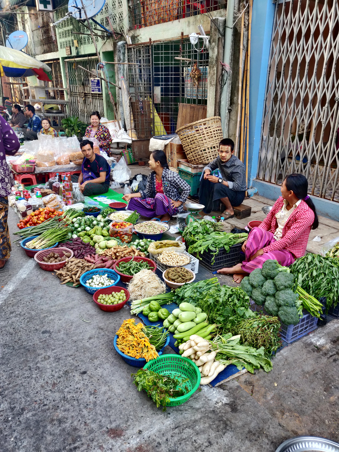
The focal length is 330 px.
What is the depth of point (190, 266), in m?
2.876
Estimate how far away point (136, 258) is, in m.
2.641
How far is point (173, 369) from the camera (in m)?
1.730
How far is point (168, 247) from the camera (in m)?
2.745
